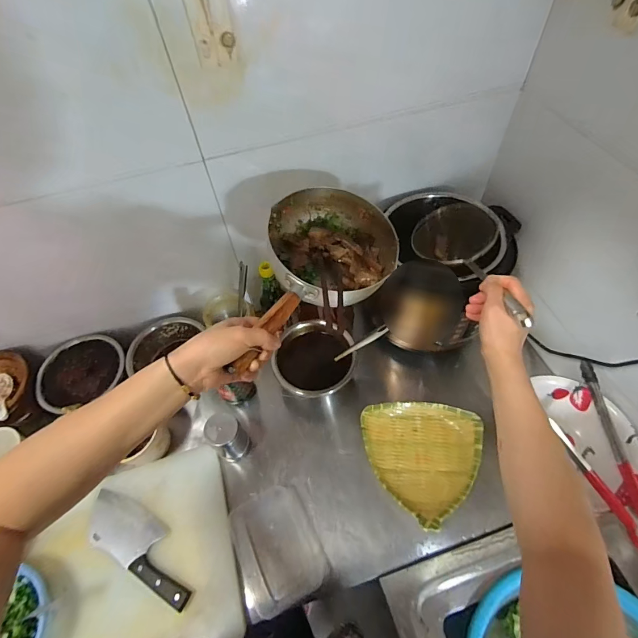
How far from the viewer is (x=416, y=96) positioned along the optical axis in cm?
62.7

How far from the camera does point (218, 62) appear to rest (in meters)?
0.49

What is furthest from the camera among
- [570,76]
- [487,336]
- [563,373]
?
[563,373]

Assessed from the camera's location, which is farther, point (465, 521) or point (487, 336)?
point (465, 521)

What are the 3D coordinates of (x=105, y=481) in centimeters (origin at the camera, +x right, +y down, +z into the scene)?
(-38.2, 29.2, 66.4)

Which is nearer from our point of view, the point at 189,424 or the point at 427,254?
the point at 427,254

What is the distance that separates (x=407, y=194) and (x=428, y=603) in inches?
28.61

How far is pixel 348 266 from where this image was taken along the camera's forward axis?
582mm

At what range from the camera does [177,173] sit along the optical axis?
59.6 centimetres

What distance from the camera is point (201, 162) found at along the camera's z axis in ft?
1.92

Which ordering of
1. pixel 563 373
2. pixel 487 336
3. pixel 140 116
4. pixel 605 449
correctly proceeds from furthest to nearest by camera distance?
pixel 563 373 → pixel 605 449 → pixel 140 116 → pixel 487 336

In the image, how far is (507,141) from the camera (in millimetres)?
734

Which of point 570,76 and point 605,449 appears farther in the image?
point 605,449

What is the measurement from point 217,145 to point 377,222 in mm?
278

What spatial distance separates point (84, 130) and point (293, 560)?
0.73 metres

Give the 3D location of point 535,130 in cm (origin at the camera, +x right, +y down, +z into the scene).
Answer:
(39.4, -34.3, 67.2)

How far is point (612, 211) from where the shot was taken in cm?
59.9

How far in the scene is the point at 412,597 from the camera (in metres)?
0.58

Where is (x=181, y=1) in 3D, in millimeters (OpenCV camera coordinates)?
(-162, -372, 435)

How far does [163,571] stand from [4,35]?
74.0cm

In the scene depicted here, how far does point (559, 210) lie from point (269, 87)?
1.832ft

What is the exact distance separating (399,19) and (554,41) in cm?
26.1

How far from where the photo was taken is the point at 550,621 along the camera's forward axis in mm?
285
